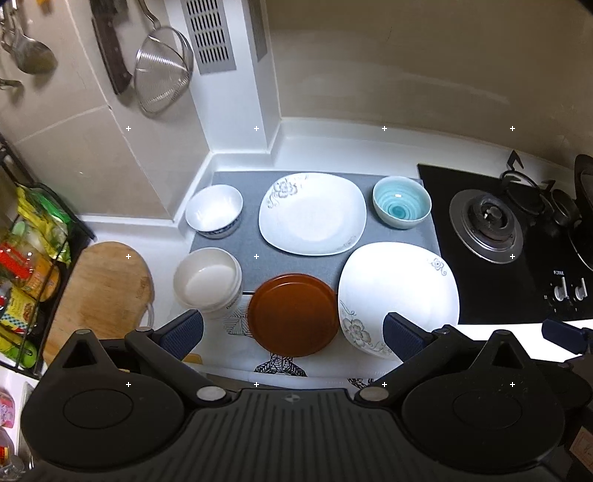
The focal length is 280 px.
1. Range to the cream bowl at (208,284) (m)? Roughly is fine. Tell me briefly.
About 0.48 m from the camera.
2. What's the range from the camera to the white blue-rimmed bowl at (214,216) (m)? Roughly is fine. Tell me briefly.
It's about 0.53 m away.
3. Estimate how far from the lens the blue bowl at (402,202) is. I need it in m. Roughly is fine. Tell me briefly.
About 0.55 m.
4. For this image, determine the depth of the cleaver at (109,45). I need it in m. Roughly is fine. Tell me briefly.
That's 0.23 m.
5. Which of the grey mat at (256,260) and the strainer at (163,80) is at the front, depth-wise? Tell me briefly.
It's the strainer.
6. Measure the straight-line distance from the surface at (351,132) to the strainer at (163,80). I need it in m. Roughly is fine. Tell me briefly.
About 0.49 m apart.
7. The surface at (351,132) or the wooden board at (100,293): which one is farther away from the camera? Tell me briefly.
My answer is the surface at (351,132).
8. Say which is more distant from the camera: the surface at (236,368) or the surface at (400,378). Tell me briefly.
The surface at (236,368) is more distant.
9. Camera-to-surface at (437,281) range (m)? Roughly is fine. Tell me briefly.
The surface at (437,281) sits about 0.44 m away.
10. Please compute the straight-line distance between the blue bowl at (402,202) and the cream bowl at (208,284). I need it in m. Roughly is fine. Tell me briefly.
Best guess: 0.42 m.
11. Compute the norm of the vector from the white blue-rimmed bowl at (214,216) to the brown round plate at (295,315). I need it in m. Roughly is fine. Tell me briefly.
They're about 0.25 m apart.
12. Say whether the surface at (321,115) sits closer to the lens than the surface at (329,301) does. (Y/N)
N.
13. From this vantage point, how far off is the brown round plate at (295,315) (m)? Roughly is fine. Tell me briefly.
0.44 m or so.
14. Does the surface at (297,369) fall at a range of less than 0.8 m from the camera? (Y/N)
Y.
